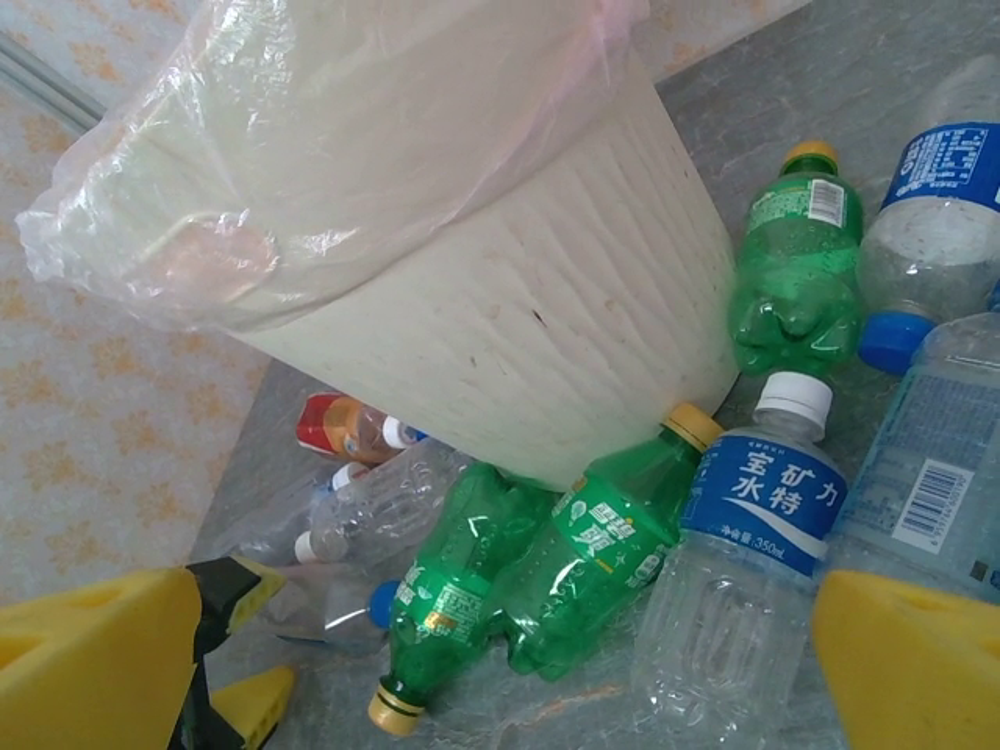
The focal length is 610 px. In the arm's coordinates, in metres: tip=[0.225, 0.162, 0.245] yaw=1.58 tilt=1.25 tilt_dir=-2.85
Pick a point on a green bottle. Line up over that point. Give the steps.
Green bottle: at (797, 266)
Where the gripper would land: (854, 743)
Offset right in the image: about 0.043 m, ignoring height (the point only appears left of the landing spot because of the viewpoint)
Offset up in the image: about 0.202 m
Image right, in the arm's axes = (cos(yaw), sin(yaw)) = (cos(1.58), sin(1.58)) = (-0.009, 1.000)
Image up, in the arm's axes = (-sin(yaw), cos(yaw)) = (-1.000, -0.009)
Move = offset right * image right + offset up * image up = 0.043 * (-0.009, 1.000) + 0.202 * (-1.000, -0.009) = (-0.202, 0.041) m
Target = tip + move = (0.225, 0.162) + (-0.202, 0.041) = (0.023, 0.203) m
Distance to move = sqrt((-0.202)^2 + 0.041^2) = 0.206 m
Lined up before moving (within 0.02 m)? 0.206 >= 0.02, so no
